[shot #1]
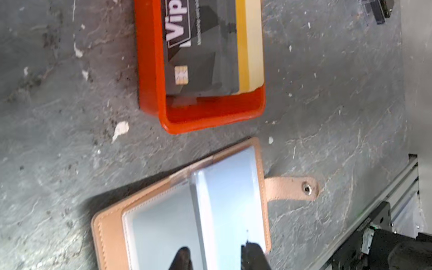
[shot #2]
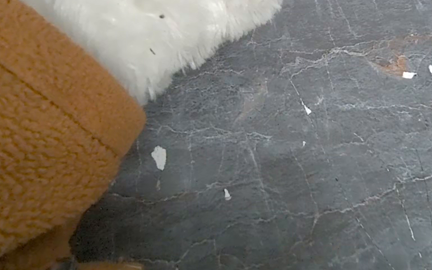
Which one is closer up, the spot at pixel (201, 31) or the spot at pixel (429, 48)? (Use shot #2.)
Closer: the spot at pixel (201, 31)
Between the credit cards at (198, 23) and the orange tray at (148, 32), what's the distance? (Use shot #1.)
Straight line: 3.6 cm.
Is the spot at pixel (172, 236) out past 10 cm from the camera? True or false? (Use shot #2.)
true
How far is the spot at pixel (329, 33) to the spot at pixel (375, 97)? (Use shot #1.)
Around 17.9 cm.
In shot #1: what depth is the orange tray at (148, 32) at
Depth: 17.4 cm.
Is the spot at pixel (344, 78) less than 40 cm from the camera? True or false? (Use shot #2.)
true
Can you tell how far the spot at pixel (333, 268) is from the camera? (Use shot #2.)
Its depth is about 15.2 cm.
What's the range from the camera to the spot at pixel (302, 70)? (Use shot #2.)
Roughly 19.0 cm.
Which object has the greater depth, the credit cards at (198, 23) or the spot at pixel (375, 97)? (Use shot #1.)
I think the spot at pixel (375, 97).
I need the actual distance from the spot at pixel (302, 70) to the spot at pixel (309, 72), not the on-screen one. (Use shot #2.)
My estimate is 0.4 cm.
